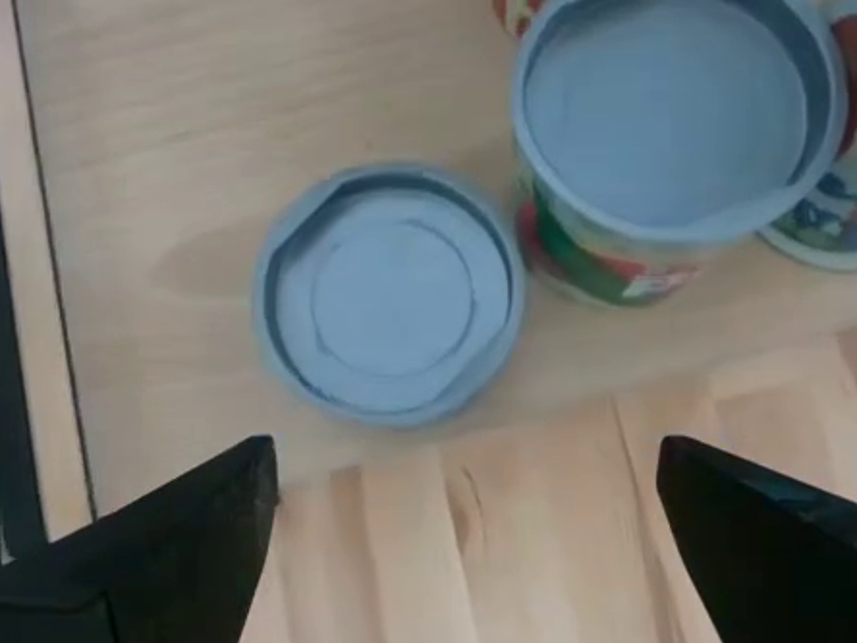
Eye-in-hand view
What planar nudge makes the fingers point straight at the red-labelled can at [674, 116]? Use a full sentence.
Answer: In its own frame, the gripper should go toward the red-labelled can at [674, 116] by 1.7 inches right and 2.2 inches up.
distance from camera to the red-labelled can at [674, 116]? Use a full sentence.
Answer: Along the camera's viewing axis, the red-labelled can at [674, 116] is 5.0 inches out.
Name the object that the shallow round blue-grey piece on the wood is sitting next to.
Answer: The container with the colourful label
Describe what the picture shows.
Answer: Two dark gripper fingers reach over a light wooden surface holding a shallow round blue-grey lid-like object, a container with a colourful label and a blue-grey top, and a partly visible patterned item at the right edge.
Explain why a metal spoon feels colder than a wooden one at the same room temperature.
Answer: Metal conducts heat away from your hand faster than wood does.
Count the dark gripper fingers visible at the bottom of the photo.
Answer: Two
